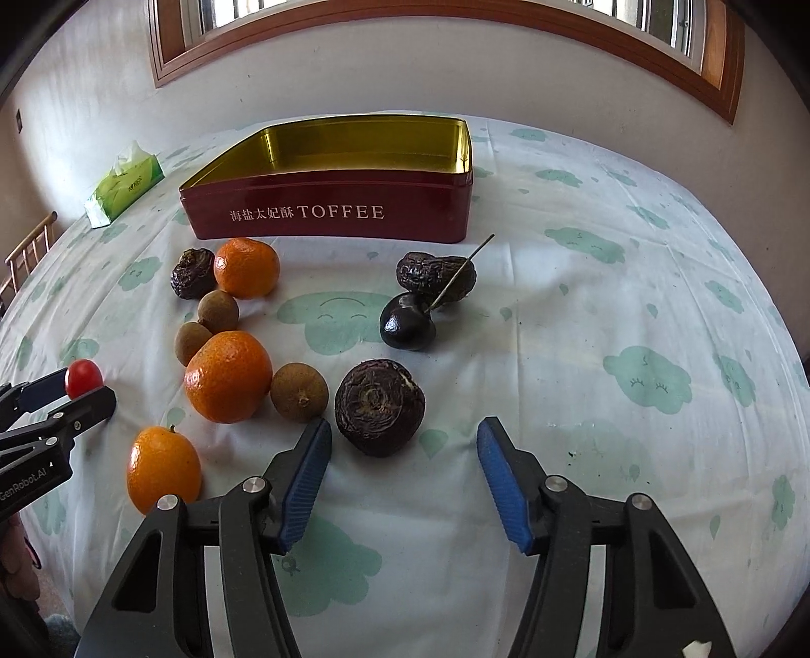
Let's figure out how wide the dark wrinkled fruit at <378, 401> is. 3.4 centimeters
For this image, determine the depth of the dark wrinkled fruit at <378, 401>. 11.2 centimeters
